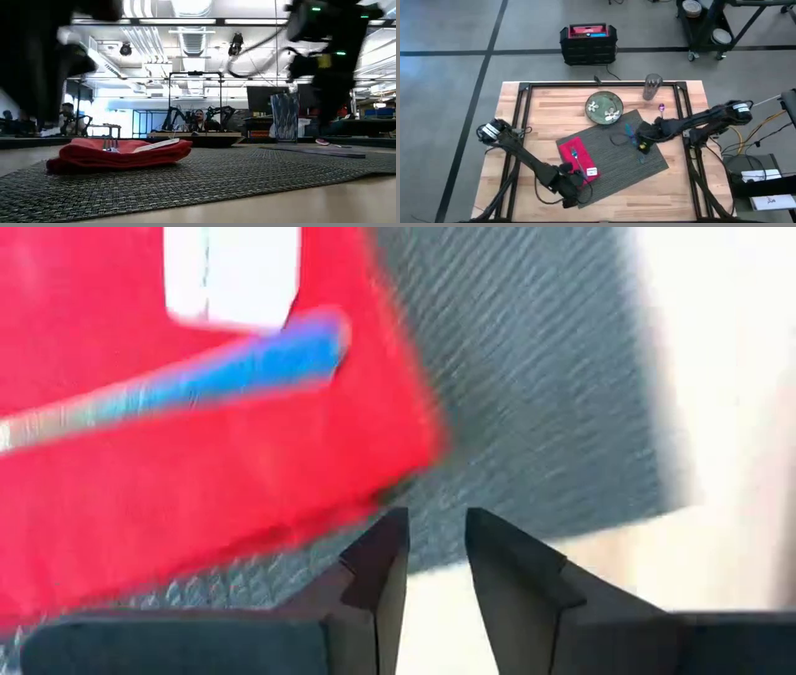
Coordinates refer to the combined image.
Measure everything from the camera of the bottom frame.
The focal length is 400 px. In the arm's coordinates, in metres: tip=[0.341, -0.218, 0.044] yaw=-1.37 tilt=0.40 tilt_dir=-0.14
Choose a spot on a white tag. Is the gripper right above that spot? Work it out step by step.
White tag: at (231, 273)
Spot straight below the gripper: (416, 512)
Offset right in the image ≈ -0.062 m
Offset up in the image ≈ 0.079 m
Image right, in the arm's axes = (cos(yaw), sin(yaw)) = (cos(-1.37), sin(-1.37)) = (0.199, -0.980)
Image up, in the arm's axes = (-sin(yaw), cos(yaw)) = (0.980, 0.199)
Move = offset right × image right + offset up × image up = -0.062 × (0.199, -0.980) + 0.079 × (0.980, 0.199) = (0.065, 0.076) m
Goal = tip + move = (0.341, -0.218) + (0.065, 0.076) = (0.406, -0.142) m
Distance to move = √(0.065² + 0.076²) = 0.100 m
Lined up (within 0.02 m)? 0.100 ≥ 0.02, so no
